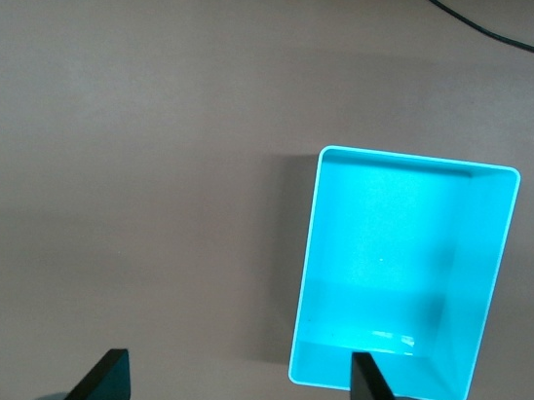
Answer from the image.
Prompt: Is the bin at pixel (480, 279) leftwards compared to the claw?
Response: No.

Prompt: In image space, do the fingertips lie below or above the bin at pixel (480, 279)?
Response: Below.

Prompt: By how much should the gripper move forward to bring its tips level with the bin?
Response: Approximately 293 mm.

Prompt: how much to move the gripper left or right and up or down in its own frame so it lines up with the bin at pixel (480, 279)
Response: 276 mm to the right and 47 mm down.

